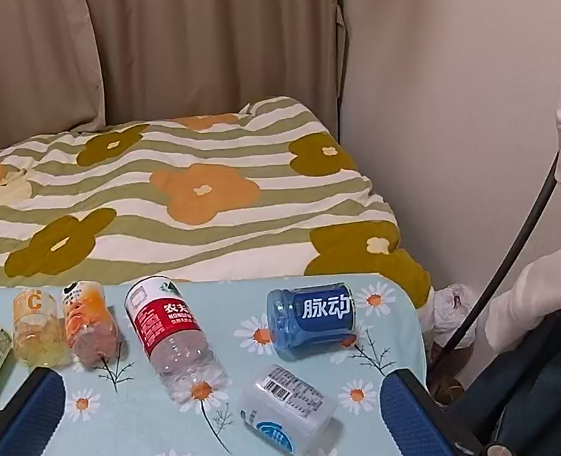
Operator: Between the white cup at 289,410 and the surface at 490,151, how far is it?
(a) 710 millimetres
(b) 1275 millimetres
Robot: a
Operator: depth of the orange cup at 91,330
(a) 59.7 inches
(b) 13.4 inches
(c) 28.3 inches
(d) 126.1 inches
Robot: b
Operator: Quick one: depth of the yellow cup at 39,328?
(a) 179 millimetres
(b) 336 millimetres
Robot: b
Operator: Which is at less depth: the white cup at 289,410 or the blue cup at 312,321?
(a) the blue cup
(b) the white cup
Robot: b
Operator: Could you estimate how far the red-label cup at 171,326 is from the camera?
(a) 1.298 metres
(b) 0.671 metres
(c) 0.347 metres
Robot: c
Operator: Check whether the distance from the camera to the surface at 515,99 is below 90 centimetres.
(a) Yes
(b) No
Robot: a
